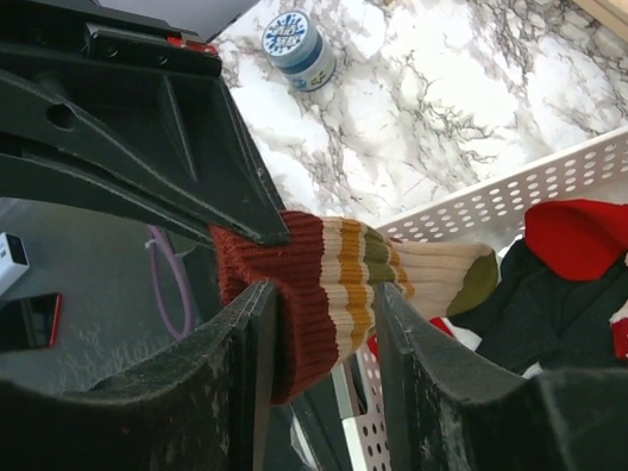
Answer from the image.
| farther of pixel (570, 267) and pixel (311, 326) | pixel (570, 267) |
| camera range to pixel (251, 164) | 0.179 metres |
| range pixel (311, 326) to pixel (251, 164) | 0.066 metres |
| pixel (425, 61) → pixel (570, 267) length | 0.278 metres |
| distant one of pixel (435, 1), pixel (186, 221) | pixel (435, 1) |
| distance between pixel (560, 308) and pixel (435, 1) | 0.375 metres |
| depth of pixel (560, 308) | 0.368 metres |
